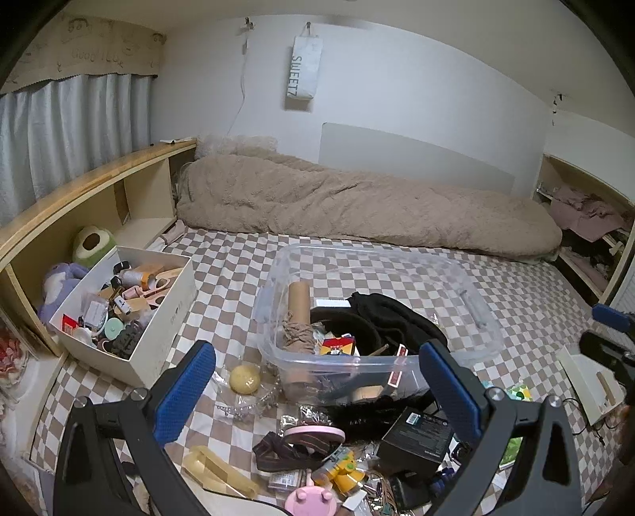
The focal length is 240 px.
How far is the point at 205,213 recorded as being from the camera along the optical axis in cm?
82.0

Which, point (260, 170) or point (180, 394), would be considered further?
point (260, 170)

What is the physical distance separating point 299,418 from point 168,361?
29.2cm

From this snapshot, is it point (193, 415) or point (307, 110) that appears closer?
point (193, 415)

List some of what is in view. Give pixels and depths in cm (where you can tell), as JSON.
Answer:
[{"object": "white box", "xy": [159, 318], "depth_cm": 39.2}, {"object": "black garment", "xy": [393, 318], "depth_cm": 45.0}, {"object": "red card box", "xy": [337, 345], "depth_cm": 42.5}, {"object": "yellow toy", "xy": [345, 472], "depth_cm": 26.6}, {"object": "clear container", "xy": [377, 302]}, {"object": "black box", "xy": [417, 439], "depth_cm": 27.7}]

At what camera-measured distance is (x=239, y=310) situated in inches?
22.58

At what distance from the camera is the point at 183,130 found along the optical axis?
930 mm

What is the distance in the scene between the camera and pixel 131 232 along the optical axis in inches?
28.96

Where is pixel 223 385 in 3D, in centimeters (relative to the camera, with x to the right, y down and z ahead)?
(-17.7, 21.7, 41.0)

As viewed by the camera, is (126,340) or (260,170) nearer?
(126,340)

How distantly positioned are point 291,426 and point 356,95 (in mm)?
1200

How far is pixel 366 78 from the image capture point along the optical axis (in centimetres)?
82.0

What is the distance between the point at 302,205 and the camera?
89.4cm

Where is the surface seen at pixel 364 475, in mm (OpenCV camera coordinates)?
(75, 309, 270)

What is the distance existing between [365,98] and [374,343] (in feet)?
3.38

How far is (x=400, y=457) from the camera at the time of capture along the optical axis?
10.38 inches

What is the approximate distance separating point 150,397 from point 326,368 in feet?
0.75

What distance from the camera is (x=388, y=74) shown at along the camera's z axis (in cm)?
79.6
